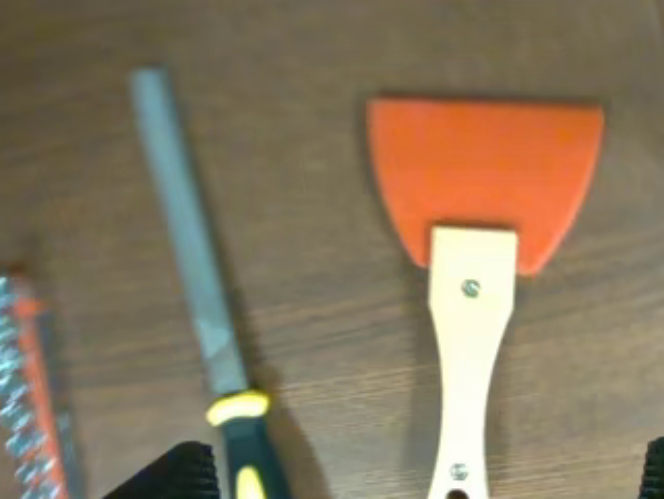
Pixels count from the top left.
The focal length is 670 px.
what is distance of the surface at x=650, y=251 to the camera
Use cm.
25.9 cm.

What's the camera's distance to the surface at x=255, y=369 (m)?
0.312 m.

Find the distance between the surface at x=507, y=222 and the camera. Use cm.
26.9 cm.

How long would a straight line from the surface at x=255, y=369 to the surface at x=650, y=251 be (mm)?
180 mm.

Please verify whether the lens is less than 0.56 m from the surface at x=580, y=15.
Yes.

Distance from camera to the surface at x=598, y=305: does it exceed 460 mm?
No.

